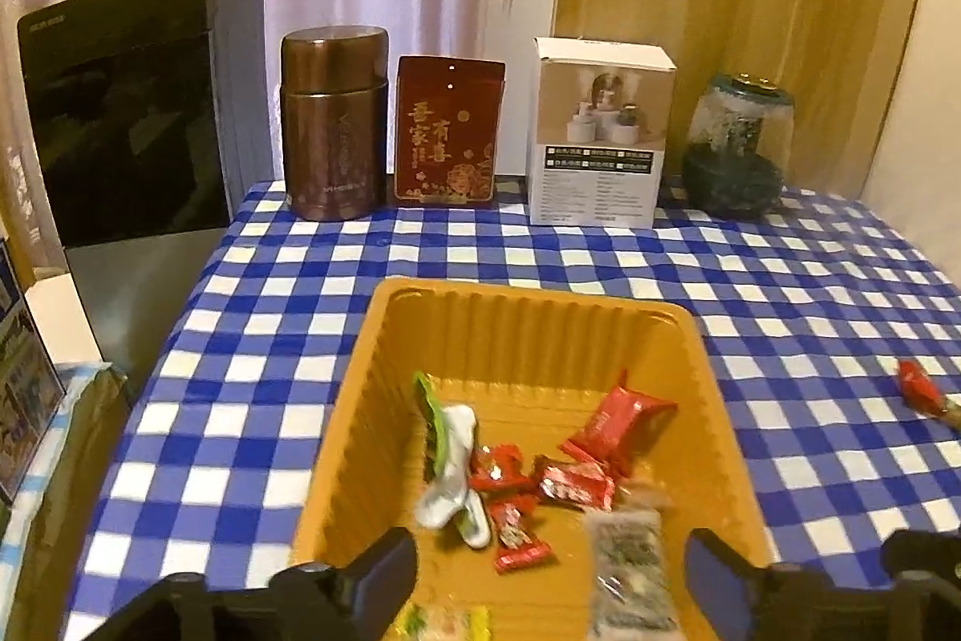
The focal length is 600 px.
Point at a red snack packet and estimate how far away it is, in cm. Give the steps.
Location: (521, 549)
Edge pixels: (507, 498), (526, 567)
Size in the image = sqrt((526 - 507)**2 + (567 - 498)**2) = 72 px
True size ~ 3.9 cm
Distance = focal length * true size / size in the image = 600 * 3.9 / 72 = 32.5 cm
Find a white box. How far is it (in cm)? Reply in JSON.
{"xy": [602, 97], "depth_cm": 52.6}
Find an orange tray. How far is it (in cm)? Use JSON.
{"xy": [535, 361], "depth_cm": 41.7}
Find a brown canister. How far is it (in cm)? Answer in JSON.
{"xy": [334, 67], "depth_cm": 48.7}
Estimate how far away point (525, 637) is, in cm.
28.2
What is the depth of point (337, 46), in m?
0.475
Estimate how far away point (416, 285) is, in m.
0.390
